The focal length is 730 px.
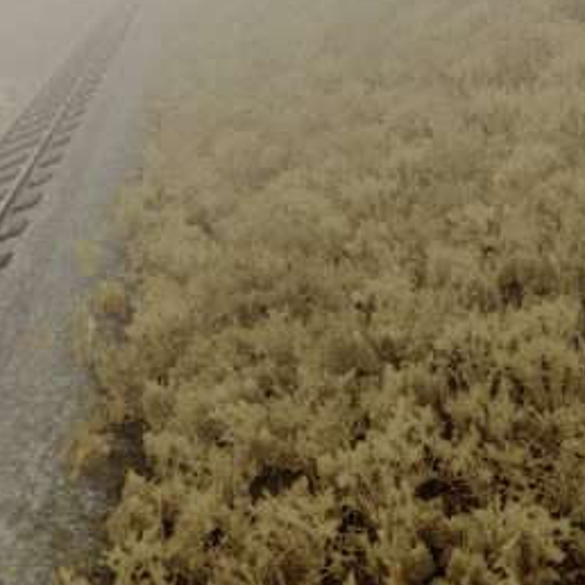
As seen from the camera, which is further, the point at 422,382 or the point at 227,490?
the point at 422,382

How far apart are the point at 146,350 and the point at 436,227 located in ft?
9.34

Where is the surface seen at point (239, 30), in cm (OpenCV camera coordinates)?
(-168, -695, 2149)

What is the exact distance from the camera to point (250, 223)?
903cm

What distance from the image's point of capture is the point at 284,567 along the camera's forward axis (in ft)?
14.0

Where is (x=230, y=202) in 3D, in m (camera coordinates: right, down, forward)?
(-0.87, -1.09, 9.68)

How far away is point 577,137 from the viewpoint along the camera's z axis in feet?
27.3

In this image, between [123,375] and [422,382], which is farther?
[123,375]

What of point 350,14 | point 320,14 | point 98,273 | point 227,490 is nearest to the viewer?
point 227,490

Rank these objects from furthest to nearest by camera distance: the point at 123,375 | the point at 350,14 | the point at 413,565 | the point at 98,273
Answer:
the point at 350,14 > the point at 98,273 > the point at 123,375 > the point at 413,565

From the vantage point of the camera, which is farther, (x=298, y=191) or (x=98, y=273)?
(x=298, y=191)

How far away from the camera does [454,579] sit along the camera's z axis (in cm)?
402

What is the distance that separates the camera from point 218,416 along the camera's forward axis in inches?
218

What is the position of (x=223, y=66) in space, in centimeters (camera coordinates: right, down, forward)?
(-166, -473, 1678)

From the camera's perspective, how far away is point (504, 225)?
7.18 meters

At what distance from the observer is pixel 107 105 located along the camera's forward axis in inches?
686

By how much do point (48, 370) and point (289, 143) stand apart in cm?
566

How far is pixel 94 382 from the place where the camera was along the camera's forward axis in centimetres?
644

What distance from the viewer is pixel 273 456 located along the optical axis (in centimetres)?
529

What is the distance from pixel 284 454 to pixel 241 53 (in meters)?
13.8

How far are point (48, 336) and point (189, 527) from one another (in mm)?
3391
